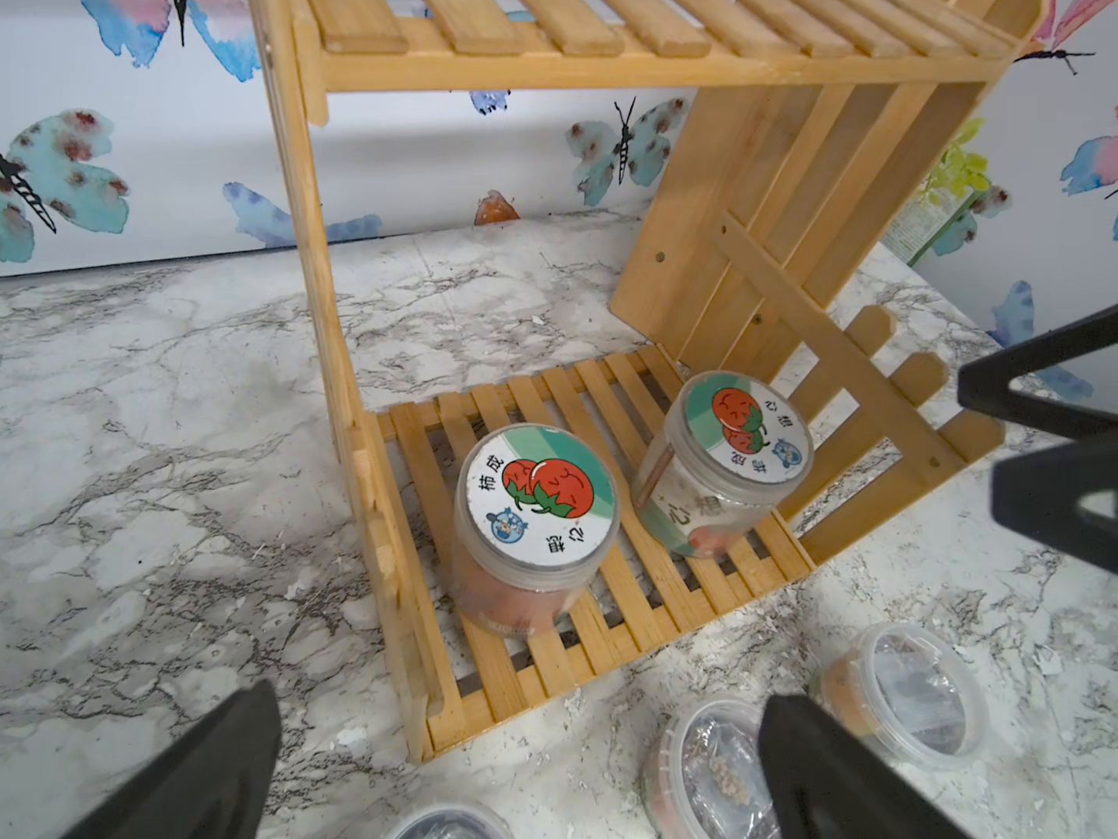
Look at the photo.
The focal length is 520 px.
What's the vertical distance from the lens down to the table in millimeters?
330 mm
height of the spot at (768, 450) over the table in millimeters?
108 mm
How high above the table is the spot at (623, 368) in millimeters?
19 mm
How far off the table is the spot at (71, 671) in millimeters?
0 mm
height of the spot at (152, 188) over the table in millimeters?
48 mm
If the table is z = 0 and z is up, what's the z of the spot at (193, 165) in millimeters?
63 mm
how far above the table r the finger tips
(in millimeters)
225 mm
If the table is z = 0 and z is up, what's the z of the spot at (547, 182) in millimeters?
23 mm
